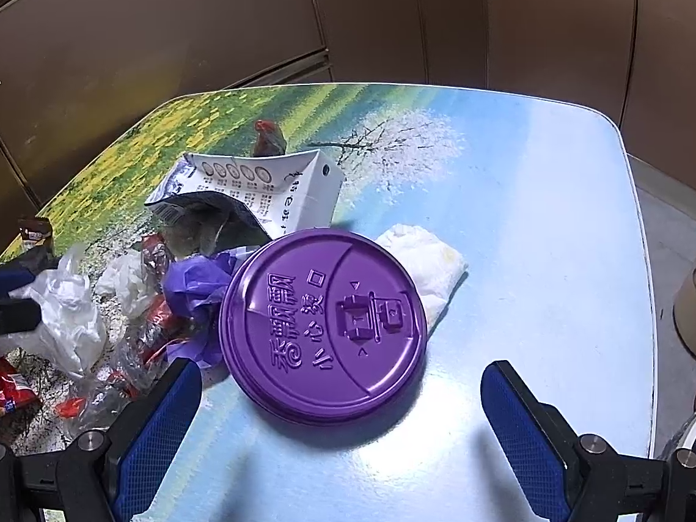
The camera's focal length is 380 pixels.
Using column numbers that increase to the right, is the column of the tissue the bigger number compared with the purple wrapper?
yes
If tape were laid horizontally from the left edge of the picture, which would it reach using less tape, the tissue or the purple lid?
the purple lid
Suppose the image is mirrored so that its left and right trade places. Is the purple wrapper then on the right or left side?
right
